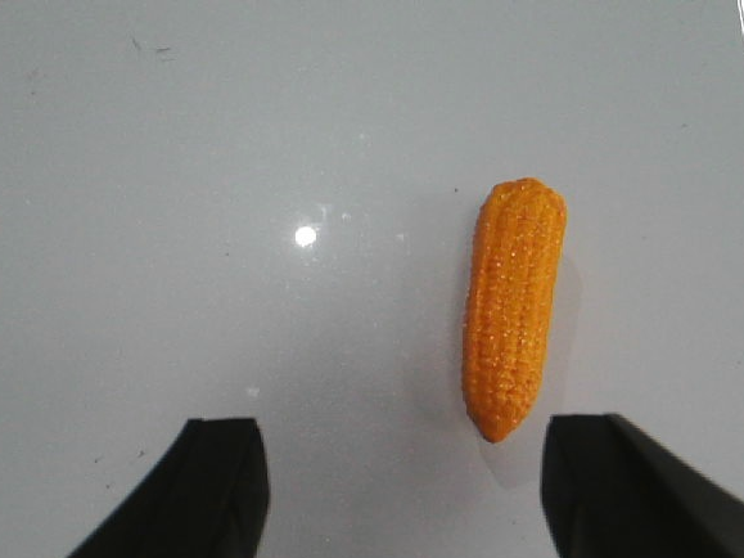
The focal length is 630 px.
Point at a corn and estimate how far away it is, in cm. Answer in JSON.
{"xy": [523, 217], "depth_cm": 31.9}
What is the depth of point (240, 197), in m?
0.387
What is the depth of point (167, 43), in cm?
44.8
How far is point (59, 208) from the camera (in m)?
0.392
